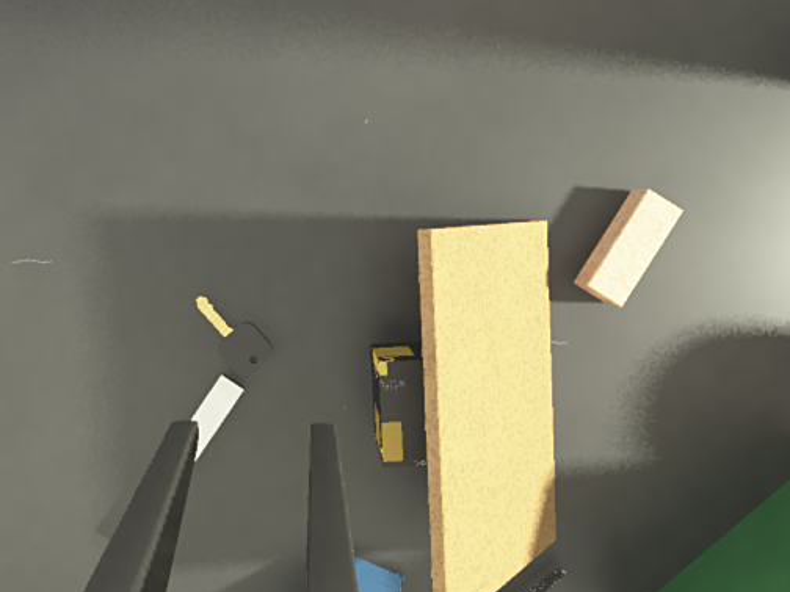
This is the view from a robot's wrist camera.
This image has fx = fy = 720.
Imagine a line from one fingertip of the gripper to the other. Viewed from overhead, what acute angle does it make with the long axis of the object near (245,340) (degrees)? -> 48
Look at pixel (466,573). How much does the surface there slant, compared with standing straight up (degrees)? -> 43
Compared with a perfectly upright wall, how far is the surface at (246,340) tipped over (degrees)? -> 90
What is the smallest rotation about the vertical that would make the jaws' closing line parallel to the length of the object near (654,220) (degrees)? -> 60
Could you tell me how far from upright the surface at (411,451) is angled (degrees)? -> 90
